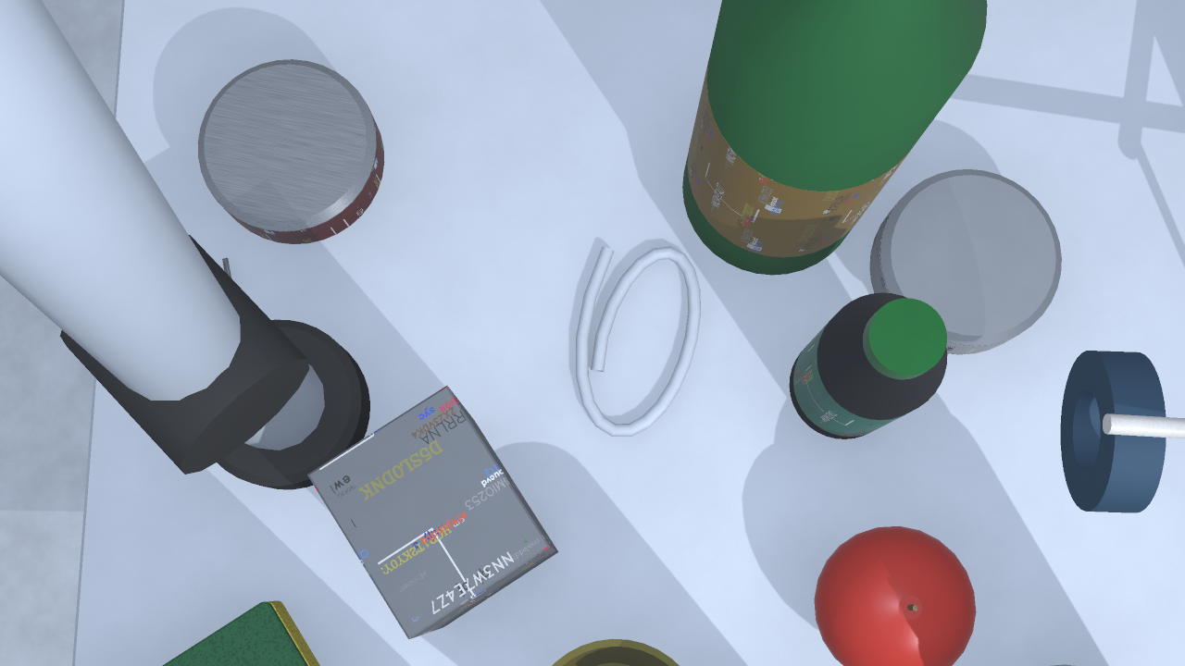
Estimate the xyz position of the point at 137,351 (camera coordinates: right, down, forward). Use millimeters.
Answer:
(-133, 5, 417)

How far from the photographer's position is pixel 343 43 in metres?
0.722

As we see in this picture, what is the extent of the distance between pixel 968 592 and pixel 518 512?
8.27 inches

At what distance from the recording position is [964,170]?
0.677m

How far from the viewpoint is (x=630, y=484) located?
684 mm

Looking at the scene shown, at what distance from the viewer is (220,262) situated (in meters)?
0.703

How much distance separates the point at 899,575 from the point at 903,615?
1.7cm

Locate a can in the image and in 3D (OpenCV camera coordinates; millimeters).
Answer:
(291, 152), at (-142, -86, 676)

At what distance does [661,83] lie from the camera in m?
0.718

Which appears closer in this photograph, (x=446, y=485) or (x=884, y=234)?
(x=446, y=485)

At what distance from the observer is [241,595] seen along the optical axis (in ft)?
2.218

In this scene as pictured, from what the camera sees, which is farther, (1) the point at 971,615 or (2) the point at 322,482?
(1) the point at 971,615

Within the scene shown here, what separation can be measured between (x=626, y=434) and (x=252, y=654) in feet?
0.651

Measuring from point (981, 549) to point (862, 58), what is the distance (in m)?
0.315

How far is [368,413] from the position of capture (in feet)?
2.241

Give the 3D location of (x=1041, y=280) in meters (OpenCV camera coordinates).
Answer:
(0.209, -0.024, 0.665)

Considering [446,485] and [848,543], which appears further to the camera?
[848,543]

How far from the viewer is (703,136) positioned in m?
0.591
